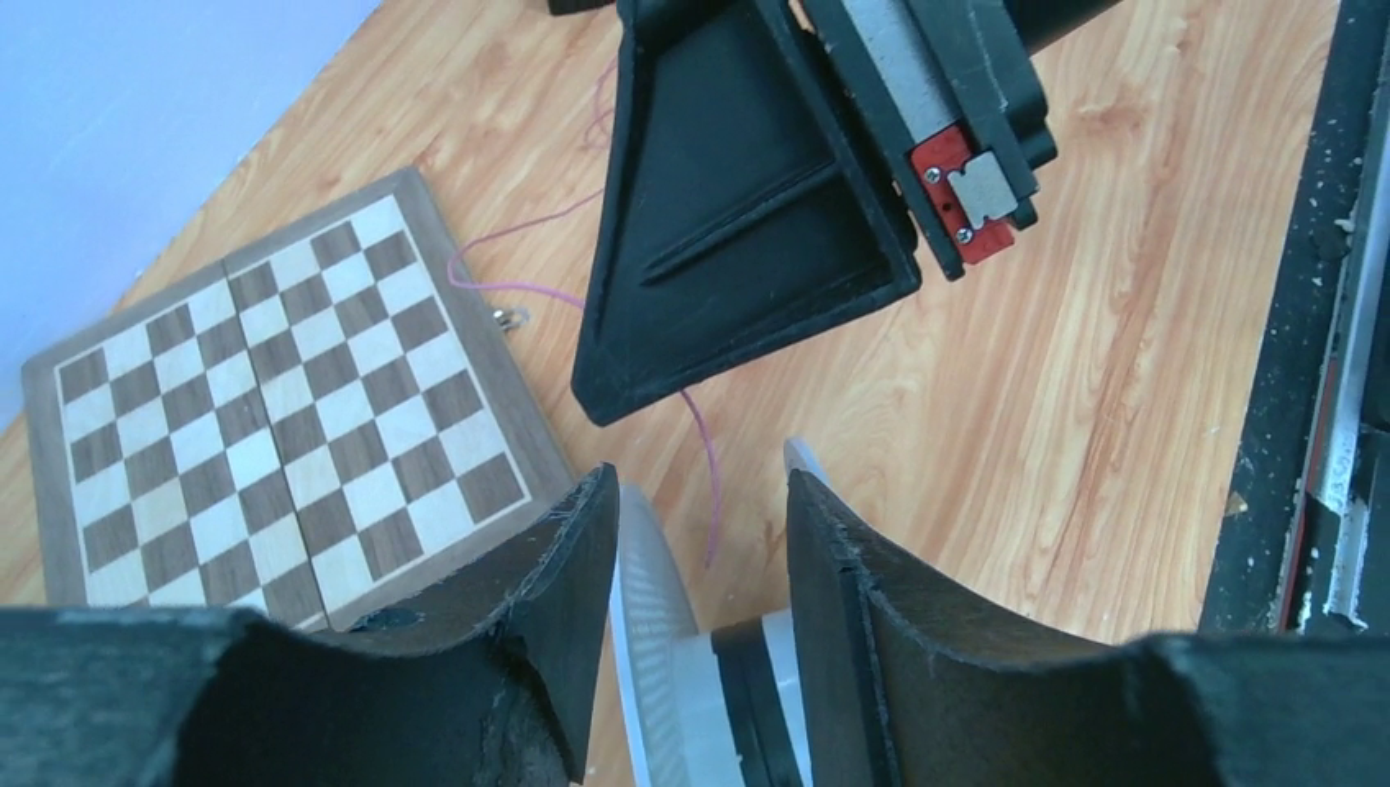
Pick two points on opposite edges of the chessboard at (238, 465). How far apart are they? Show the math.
Physical size: about 28.8 cm
Edges: (45, 563), (500, 335)
Size in pixels = sqrt((500 - 45)^2 + (563 - 335)^2) = 509 px
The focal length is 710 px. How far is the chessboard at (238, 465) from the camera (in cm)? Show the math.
Depth = focal length * physical size / size in pixels = 710 * 28.8 / 509 = 40.2 cm
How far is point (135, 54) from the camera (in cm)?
46.6
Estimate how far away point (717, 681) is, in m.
0.24
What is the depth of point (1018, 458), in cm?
38.0
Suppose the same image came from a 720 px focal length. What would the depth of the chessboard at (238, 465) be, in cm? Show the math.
Depth = focal length * physical size / size in pixels = 720 * 28.8 / 509 = 40.7 cm
